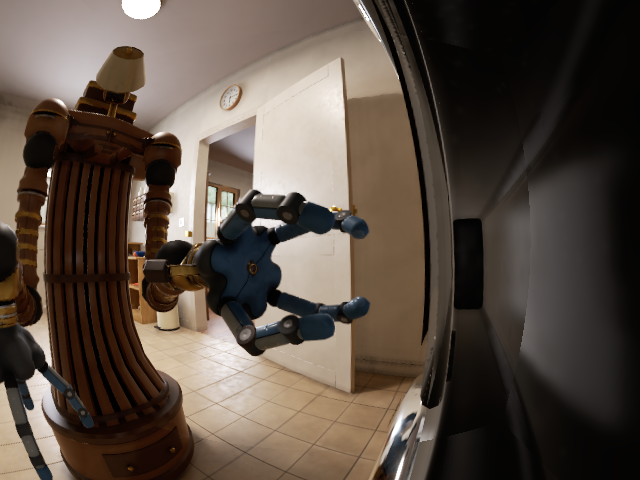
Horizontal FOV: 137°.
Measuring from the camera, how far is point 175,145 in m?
0.860

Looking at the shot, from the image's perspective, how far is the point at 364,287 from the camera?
1667 millimetres

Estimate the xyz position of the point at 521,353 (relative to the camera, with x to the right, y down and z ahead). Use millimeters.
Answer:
(86, 49, 85)

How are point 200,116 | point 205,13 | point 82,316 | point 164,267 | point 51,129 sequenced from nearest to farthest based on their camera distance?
point 164,267
point 51,129
point 82,316
point 205,13
point 200,116

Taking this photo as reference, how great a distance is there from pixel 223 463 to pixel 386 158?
5.965 ft

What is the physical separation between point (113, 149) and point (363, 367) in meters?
1.786

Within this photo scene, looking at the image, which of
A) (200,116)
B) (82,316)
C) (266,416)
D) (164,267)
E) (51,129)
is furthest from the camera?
(200,116)

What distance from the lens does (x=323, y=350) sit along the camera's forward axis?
1.477 m

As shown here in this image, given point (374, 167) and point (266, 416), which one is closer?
point (266, 416)

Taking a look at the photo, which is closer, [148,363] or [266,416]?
[148,363]

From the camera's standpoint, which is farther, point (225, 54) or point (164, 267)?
point (225, 54)

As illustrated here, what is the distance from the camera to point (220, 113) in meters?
2.471

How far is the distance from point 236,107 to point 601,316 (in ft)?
9.243

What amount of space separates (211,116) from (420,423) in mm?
3081

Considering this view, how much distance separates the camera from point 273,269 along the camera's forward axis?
13.34 inches

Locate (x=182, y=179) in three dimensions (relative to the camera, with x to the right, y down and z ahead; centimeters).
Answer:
(-156.6, -68.9, 272.7)

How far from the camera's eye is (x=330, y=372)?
1.430m

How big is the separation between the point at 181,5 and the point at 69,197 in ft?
6.278

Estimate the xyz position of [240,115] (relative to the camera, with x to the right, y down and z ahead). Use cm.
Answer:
(-75.7, -118.6, 229.0)

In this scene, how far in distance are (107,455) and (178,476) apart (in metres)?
0.292

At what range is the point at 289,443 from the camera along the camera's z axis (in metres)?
0.885

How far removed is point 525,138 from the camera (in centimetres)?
6.3

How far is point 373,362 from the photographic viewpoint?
1.595 meters
